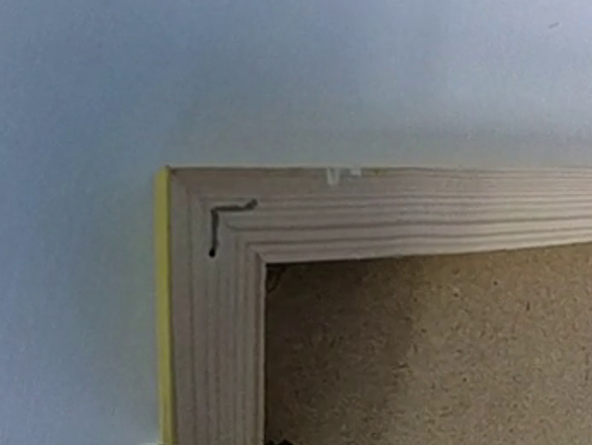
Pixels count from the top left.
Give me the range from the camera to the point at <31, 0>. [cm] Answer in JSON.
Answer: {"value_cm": 9.2}
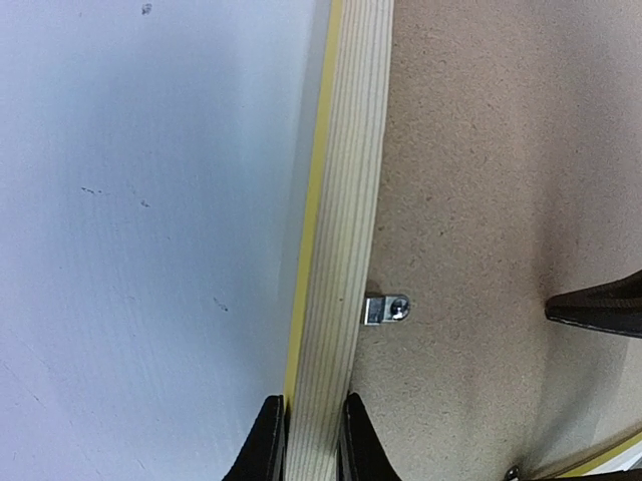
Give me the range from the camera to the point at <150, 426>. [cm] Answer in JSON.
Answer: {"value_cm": 9.6}
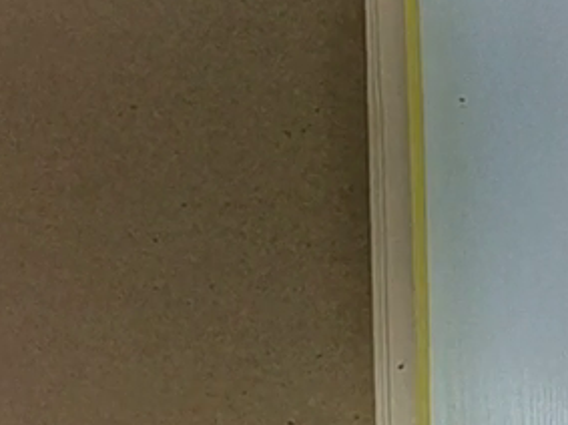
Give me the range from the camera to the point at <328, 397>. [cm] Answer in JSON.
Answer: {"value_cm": 26.6}
